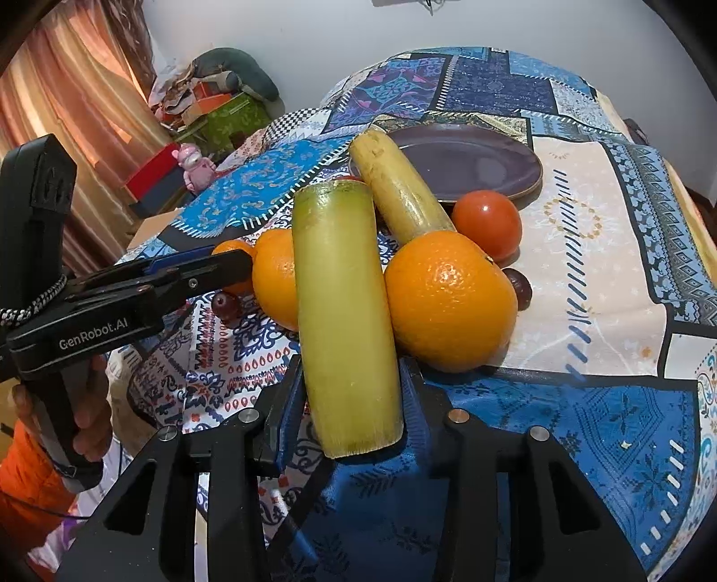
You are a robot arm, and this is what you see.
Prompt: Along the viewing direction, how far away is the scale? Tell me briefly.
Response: I don't see a scale.

